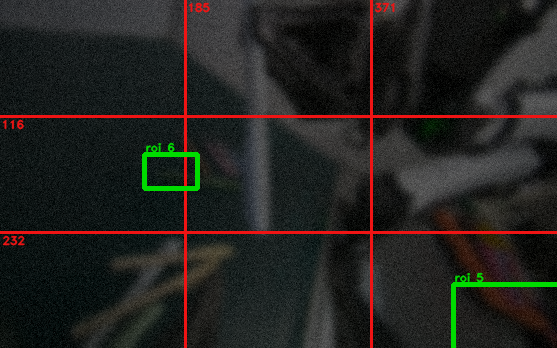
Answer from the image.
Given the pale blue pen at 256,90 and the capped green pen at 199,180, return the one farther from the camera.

The capped green pen

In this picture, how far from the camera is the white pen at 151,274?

21.8 cm

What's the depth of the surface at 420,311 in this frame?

38.2 cm

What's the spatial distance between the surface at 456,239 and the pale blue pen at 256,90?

73.8 cm

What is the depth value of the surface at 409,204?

31.9 cm

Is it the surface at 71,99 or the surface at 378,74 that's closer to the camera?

The surface at 378,74

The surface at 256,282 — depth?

27.6 cm

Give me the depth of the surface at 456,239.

56.0 cm

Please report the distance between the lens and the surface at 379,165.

65.2 cm

